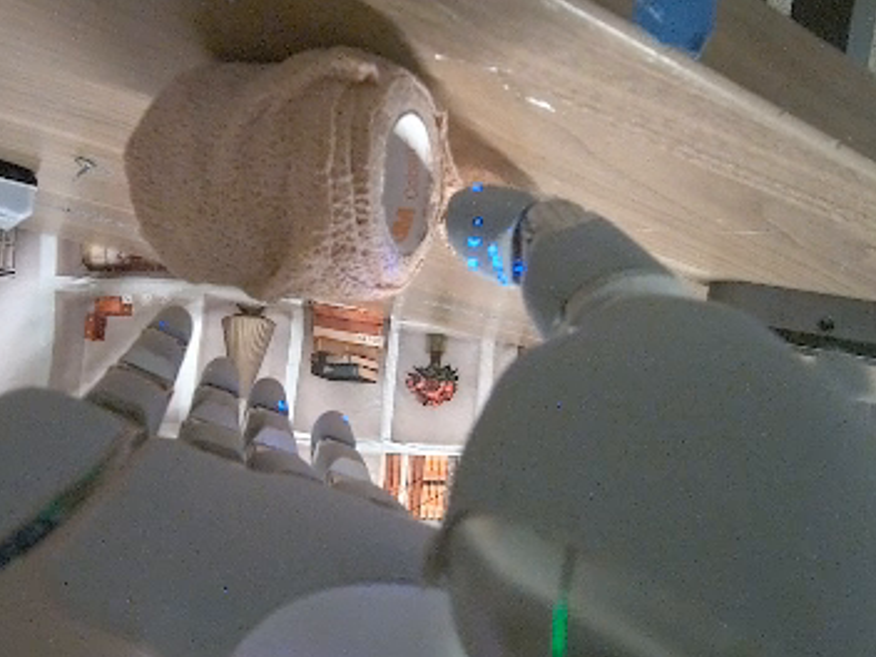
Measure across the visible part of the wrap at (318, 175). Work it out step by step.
Actual size ~ 9.2 cm
Edge pixels: (128, 175), (456, 175)
Size in the image = 456 - 128 = 328 px
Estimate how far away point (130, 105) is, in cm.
21.6
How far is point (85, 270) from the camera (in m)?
0.756
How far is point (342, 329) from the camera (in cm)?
88.0
